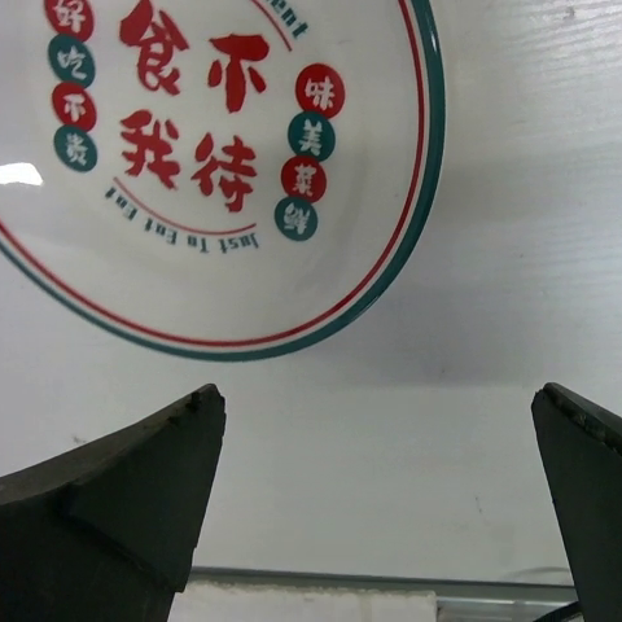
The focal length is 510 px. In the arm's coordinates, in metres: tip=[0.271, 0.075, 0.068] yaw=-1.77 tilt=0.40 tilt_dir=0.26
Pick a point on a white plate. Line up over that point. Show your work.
White plate: at (209, 174)
Where the gripper would land: (412, 282)
Offset right in the picture: about -0.085 m
Offset up in the picture: about 0.044 m
Picture right, in the arm's axes = (cos(yaw), sin(yaw)) = (cos(-1.77), sin(-1.77)) = (-0.198, -0.980)
Picture up, in the arm's axes = (-sin(yaw), cos(yaw)) = (0.980, -0.198)
Move = offset right * picture right + offset up * picture up = -0.085 * (-0.198, -0.980) + 0.044 * (0.980, -0.198) = (0.060, 0.075) m
Target = tip + move = (0.271, 0.075) + (0.060, 0.075) = (0.331, 0.150) m
Length of the move = sqrt(0.060^2 + 0.075^2) = 0.096 m
Already lined up (within 0.02 m)? 0.096 >= 0.02, so no
